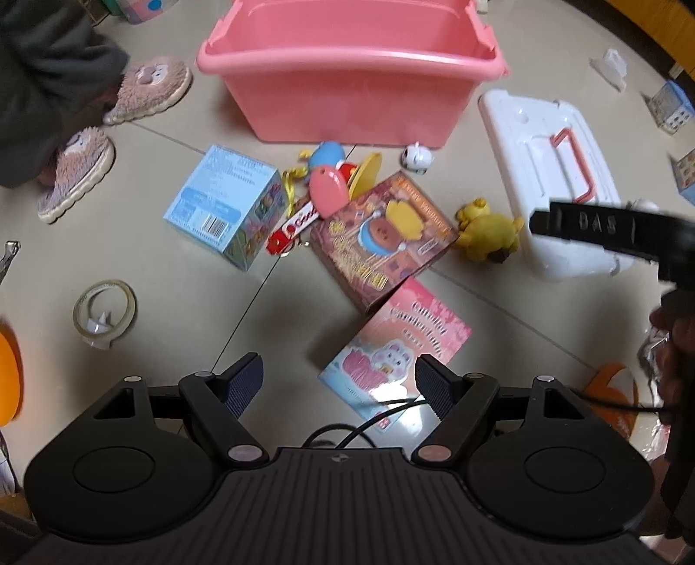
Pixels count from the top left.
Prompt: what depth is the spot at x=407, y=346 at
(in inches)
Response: 9.4

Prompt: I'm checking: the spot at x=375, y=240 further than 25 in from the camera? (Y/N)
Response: N

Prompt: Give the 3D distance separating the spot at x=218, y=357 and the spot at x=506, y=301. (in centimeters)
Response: 30.8

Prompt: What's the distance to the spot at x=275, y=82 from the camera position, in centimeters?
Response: 25.0

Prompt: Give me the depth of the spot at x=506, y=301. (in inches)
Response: 12.3

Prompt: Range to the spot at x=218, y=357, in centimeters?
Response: 31.2

